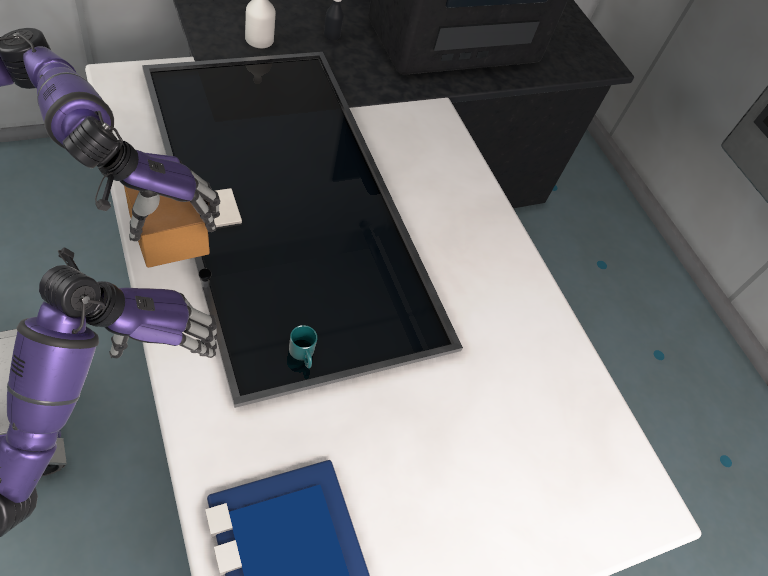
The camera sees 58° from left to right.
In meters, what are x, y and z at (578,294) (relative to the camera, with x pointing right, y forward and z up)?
(0.970, 3.437, -0.032)

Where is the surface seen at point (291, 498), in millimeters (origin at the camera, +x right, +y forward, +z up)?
(-226, 1683, -514)

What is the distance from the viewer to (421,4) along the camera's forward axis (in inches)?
97.19

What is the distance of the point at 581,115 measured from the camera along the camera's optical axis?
321.5 centimetres

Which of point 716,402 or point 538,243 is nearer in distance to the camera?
point 716,402

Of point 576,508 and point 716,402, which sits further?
point 716,402

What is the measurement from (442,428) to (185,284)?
0.849m

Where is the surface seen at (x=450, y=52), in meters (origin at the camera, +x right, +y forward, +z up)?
(0.261, 2.707, 0.925)

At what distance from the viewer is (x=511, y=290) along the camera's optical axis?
2.228 metres

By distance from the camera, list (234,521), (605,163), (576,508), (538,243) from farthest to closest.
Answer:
(605,163) → (538,243) → (576,508) → (234,521)

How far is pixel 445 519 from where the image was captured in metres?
1.762

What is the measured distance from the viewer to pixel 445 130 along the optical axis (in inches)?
102.70

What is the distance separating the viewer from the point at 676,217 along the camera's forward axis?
12.201 ft

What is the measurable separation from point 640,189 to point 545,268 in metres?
1.870

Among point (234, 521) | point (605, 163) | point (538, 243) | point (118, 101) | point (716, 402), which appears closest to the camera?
point (234, 521)

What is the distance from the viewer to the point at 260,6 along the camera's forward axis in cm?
254.4

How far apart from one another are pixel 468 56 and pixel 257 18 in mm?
835

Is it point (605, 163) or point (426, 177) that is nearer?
point (426, 177)

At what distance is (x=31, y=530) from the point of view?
237.5 cm

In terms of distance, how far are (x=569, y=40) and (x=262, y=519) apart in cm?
248.4

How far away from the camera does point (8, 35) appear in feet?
5.629

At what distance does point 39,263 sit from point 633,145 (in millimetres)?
3132

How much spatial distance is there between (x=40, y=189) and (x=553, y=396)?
251.3cm
